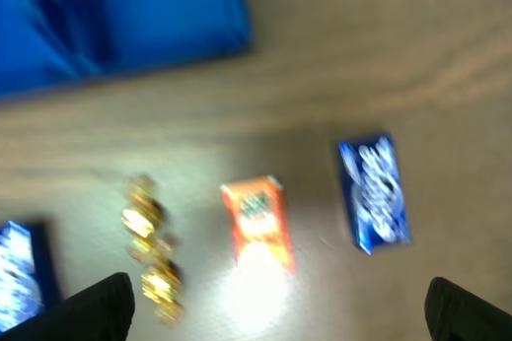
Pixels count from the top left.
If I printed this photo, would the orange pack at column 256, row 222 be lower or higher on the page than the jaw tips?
In the photo, the orange pack at column 256, row 222 appears higher than the jaw tips.
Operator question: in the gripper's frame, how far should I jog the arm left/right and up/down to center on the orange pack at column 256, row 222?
Aligning the claw with the orange pack at column 256, row 222 in the tool frame takes 0.7 in to the left and 1.9 in down.
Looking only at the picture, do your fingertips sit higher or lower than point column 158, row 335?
The fingertips are higher in the picture.
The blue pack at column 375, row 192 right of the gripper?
Yes
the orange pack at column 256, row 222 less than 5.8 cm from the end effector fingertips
No
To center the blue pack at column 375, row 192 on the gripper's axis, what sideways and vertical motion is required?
To line the gripper up with the blue pack at column 375, row 192 in its own frame, it should move 2.4 in to the right and 1.1 in down.
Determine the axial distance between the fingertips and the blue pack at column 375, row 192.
In the gripper's forward direction, the gap from the tips to the blue pack at column 375, row 192 measures 4.6 in.
